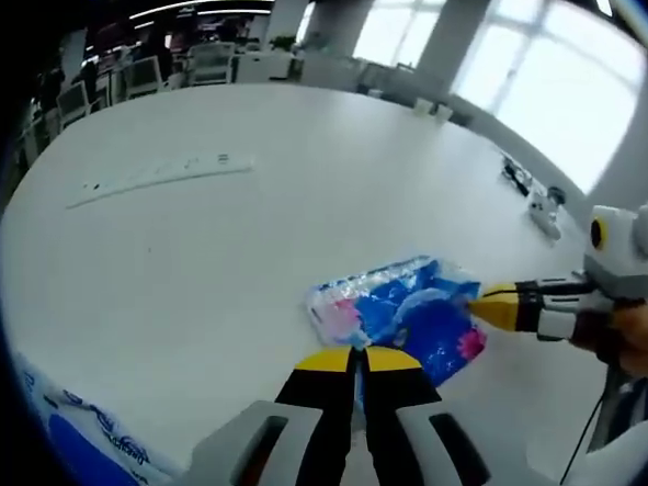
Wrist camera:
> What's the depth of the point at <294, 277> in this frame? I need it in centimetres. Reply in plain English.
In camera coordinates, the point at <294, 277> has a depth of 17.9 cm.
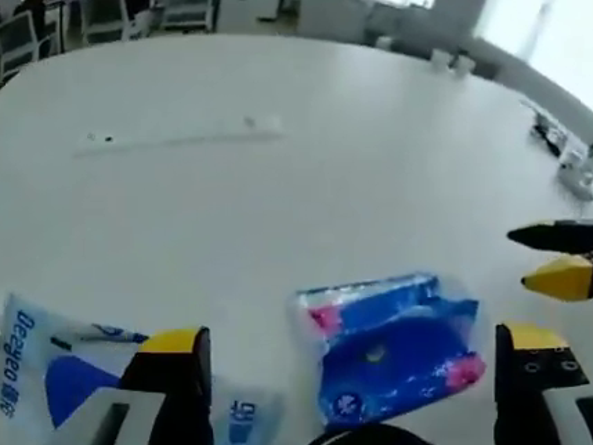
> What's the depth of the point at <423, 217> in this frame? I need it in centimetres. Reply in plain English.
In camera coordinates, the point at <423, 217> has a depth of 30.4 cm.
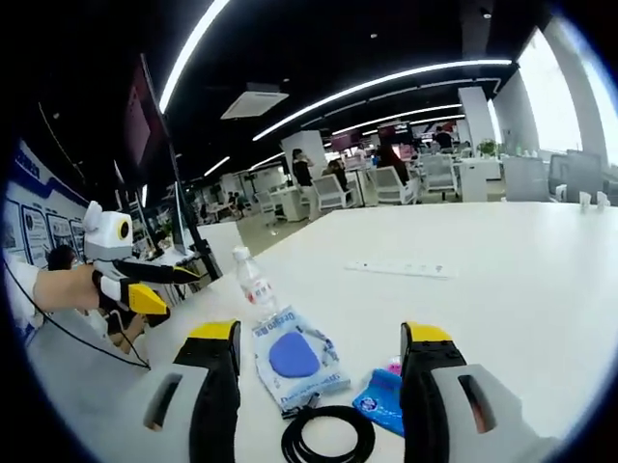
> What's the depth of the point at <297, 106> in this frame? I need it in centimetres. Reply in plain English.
In camera coordinates, the point at <297, 106> has a depth of 393.7 cm.
